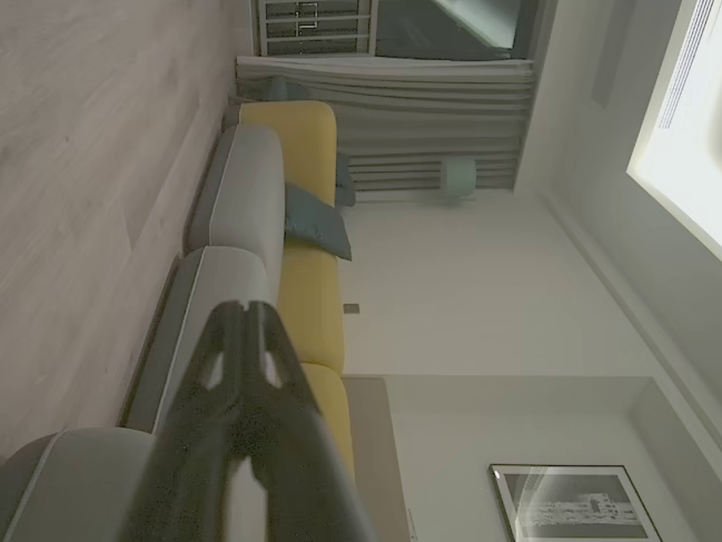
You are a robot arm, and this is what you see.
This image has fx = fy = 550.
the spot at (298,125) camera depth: 3.217 m.
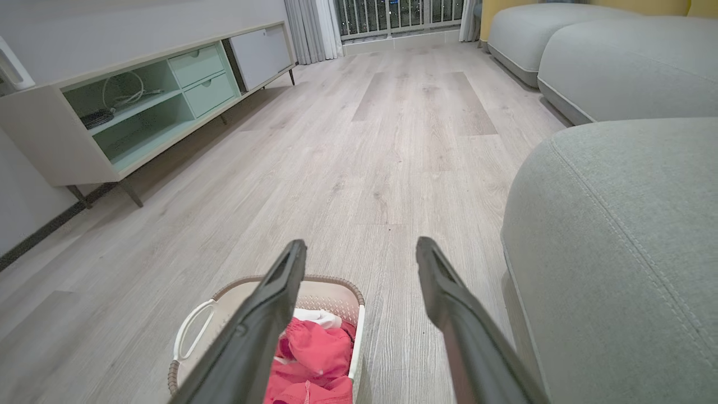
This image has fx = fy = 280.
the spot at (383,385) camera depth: 0.508 m.
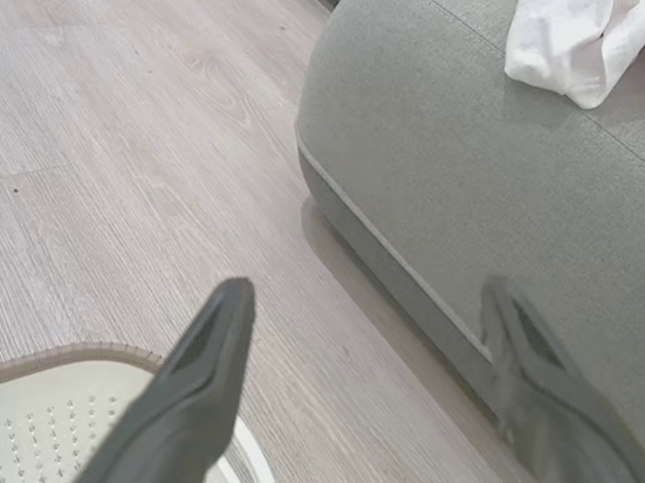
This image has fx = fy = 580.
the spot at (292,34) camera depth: 1.117 m.
